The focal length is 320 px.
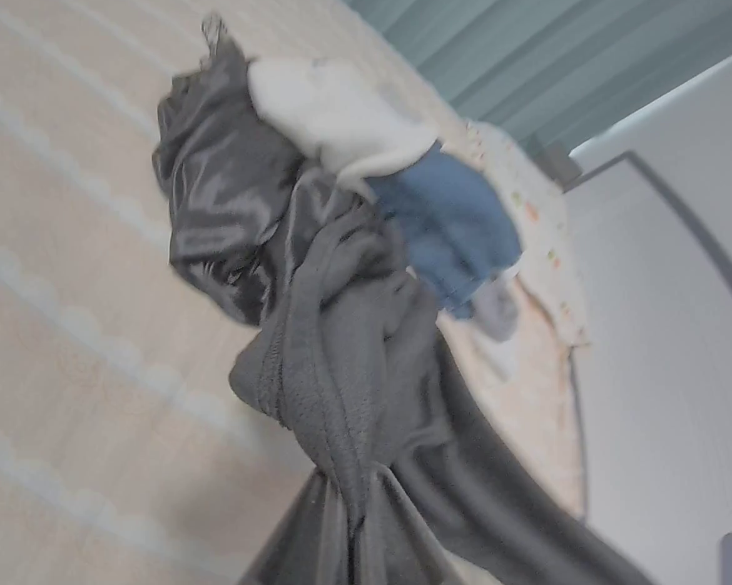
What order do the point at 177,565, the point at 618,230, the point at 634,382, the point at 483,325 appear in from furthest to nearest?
the point at 618,230 > the point at 634,382 > the point at 483,325 > the point at 177,565

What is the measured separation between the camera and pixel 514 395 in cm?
44.6

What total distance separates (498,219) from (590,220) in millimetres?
821

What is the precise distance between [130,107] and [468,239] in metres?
0.337

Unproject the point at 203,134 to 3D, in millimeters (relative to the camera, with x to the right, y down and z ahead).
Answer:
(-114, -114, 201)

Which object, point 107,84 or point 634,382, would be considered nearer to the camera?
point 107,84

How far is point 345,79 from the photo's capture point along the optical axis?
245 mm

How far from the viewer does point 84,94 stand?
0.172 m

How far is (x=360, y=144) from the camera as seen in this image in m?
0.251

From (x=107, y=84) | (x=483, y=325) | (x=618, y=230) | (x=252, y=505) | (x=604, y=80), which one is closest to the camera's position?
(x=252, y=505)

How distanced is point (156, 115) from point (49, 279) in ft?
0.533

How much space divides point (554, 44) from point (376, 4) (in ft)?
2.421

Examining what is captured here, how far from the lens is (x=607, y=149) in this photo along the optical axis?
107.9 centimetres

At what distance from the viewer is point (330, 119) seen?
238 mm

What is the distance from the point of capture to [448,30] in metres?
1.082

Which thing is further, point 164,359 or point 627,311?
point 627,311

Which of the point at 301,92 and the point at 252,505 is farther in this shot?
the point at 301,92

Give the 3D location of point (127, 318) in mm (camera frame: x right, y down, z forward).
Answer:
(-133, 14, 155)

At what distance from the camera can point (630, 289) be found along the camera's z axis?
658 mm

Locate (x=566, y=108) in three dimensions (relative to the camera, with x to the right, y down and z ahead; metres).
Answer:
(0.898, -0.819, 1.202)

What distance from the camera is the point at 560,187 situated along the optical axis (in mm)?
1121

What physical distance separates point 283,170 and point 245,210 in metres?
0.051

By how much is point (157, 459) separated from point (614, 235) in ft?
3.529
